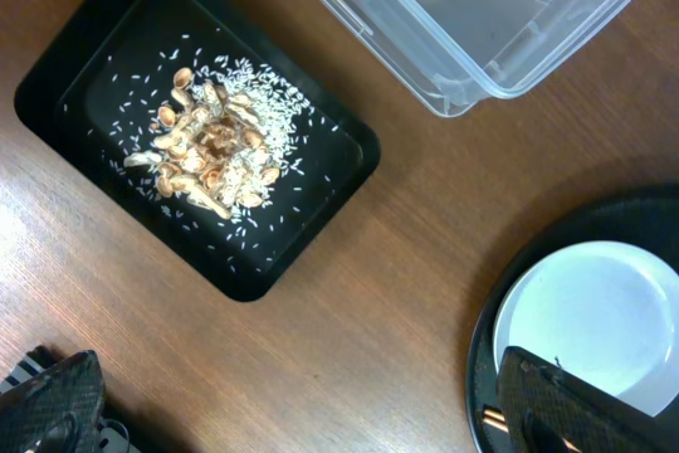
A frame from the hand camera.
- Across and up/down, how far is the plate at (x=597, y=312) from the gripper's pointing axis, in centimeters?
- 27.9 cm to the right / 17.0 cm down
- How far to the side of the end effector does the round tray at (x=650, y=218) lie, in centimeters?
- 32.3 cm to the right
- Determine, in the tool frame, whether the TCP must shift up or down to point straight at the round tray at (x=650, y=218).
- down
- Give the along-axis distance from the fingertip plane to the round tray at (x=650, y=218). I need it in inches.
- 10.7 in
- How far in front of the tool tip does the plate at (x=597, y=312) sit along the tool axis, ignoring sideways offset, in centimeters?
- 24.0 cm
